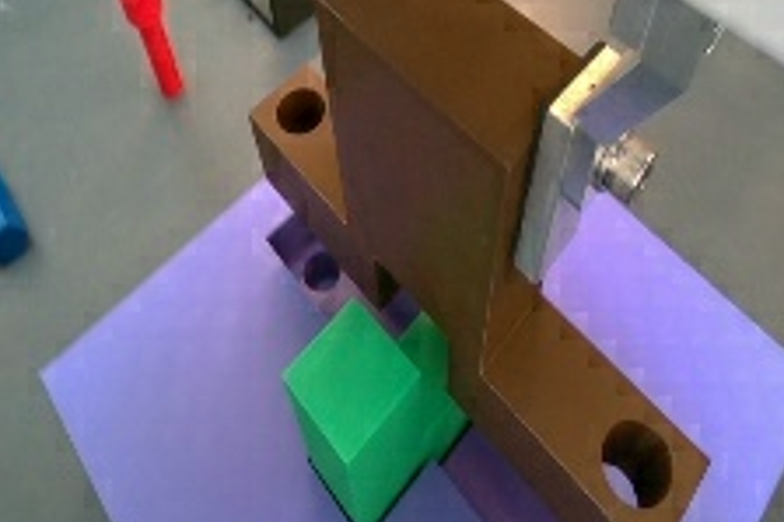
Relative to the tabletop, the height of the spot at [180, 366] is 2.1 inches.
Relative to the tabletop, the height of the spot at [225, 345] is 2.1 inches.
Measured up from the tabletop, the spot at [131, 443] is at 2.1 inches.
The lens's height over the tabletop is 10.2 inches.
